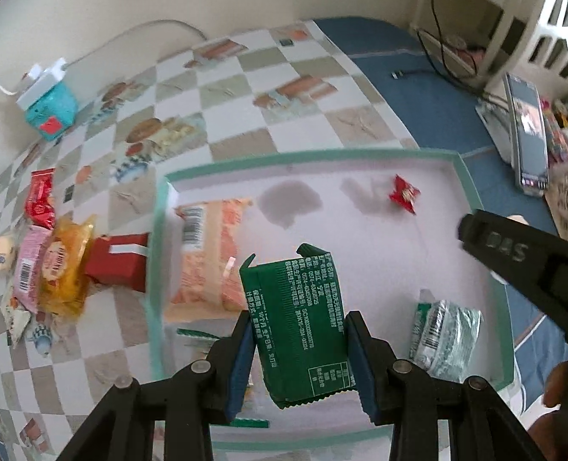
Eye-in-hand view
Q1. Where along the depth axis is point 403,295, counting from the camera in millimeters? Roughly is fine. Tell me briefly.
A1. The camera is 194 mm from point 403,295.

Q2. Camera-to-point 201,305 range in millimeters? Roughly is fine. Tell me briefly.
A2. Somewhere near 171 mm.

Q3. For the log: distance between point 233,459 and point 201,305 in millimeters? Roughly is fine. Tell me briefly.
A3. It's about 136 mm.

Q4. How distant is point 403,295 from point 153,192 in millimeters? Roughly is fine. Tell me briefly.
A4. It comes to 260 mm.

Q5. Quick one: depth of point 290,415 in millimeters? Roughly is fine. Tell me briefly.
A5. Its depth is about 164 mm.

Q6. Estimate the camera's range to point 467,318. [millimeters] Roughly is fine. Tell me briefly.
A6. 159 mm.

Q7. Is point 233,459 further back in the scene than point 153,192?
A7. No

